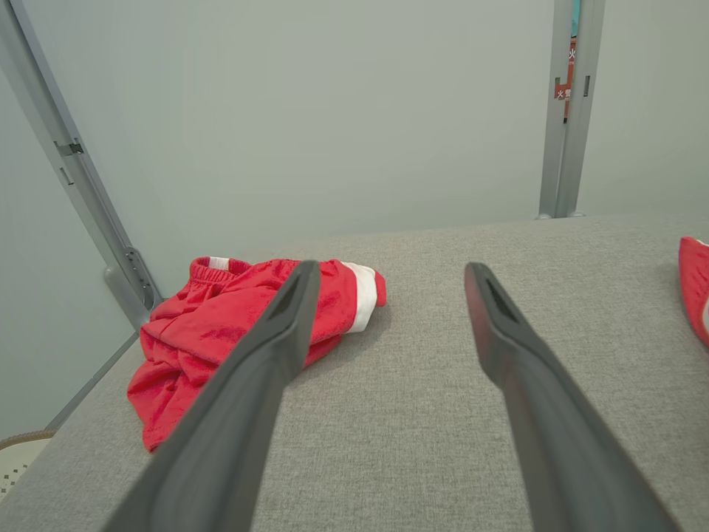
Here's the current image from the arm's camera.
Query: How far is point 305,97 to point 466,73?
1. 12 inches 2. 40 inches 3. 21 inches
Result: 1. 12 inches
Query: How far is point 634,18 to point 379,426?
1. 29 inches 2. 14 inches
Result: 1. 29 inches
Query: How far is point 156,298 to point 686,494?
1. 84 inches 2. 41 inches
Result: 2. 41 inches
Query: Of point 686,494 and point 634,18, which has the smaller depth?
1. point 686,494 2. point 634,18
Result: 1. point 686,494
Query: Work out how far point 333,32 is from the camera's viewpoint.
1. 12 inches 2. 24 inches 3. 7 inches 4. 45 inches
Result: 2. 24 inches
